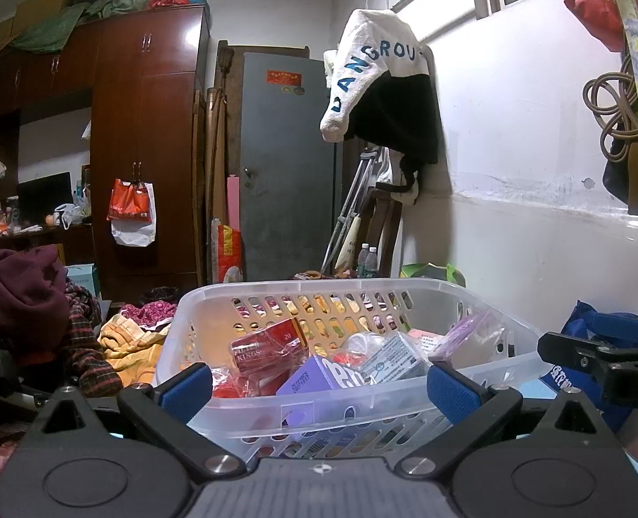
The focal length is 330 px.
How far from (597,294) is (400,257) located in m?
1.091

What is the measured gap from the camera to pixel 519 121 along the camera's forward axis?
0.812 metres

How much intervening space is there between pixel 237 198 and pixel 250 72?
1.052 metres

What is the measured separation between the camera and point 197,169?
218.8 centimetres

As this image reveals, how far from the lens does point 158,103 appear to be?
1919 millimetres

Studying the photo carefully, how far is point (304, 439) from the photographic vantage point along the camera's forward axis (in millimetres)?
162

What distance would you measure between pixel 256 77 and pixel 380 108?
1680 mm

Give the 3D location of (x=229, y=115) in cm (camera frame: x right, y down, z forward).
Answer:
(-72.1, -118.9, 246.8)

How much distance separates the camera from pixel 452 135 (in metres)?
1.159

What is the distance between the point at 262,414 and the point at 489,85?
46.67 inches

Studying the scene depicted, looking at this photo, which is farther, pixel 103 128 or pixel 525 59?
pixel 103 128

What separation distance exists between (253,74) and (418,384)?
2723mm

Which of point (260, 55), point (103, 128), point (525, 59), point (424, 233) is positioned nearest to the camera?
point (525, 59)

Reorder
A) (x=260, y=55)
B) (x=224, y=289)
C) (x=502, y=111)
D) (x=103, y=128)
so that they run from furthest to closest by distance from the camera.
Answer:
1. (x=260, y=55)
2. (x=103, y=128)
3. (x=502, y=111)
4. (x=224, y=289)

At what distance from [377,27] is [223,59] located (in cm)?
187.0

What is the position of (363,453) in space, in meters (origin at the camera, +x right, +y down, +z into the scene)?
(0.028, 0.120, 0.179)

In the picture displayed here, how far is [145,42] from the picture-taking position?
1.761 m

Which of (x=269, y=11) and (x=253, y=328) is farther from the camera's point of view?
(x=269, y=11)

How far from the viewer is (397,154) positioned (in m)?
1.268

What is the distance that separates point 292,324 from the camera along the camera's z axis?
218 millimetres

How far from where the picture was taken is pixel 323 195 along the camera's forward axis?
8.888 ft

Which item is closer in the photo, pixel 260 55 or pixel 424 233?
pixel 424 233

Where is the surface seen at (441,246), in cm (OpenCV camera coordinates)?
(49.5, -5.8, 128.5)
